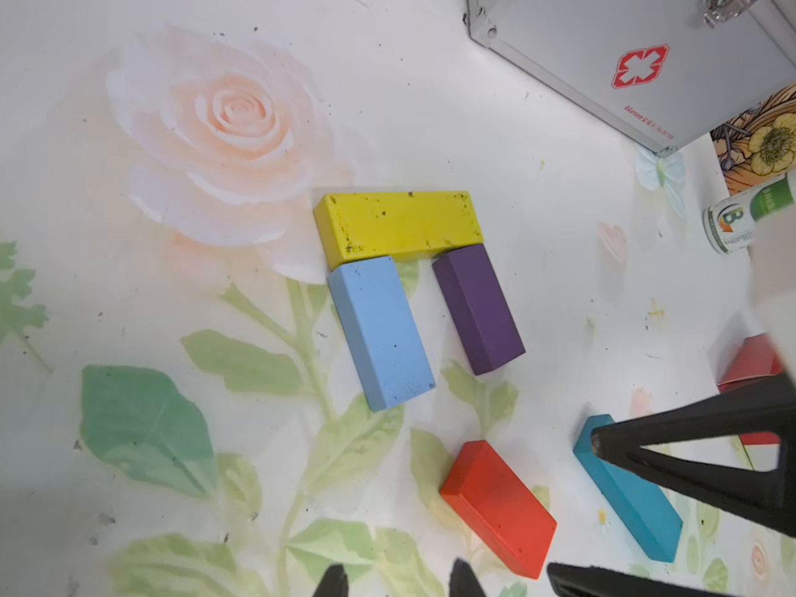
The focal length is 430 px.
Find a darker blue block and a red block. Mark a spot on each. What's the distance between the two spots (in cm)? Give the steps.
Darker blue block: pixel (633, 498), depth ~ 25.9 cm
Red block: pixel (496, 505), depth ~ 20.1 cm
Offset in the image plane ~ 9.6 cm
Depth offset = 25.9 - 20.1 = 5.8 cm
Distance = sqrt(offset in the image plane**2 + depth offset**2) = sqrt(9.6**2 + 5.8**2) = 11.2 cm
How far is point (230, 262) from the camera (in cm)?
17.3
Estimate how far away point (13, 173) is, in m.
0.141
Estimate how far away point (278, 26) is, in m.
0.213
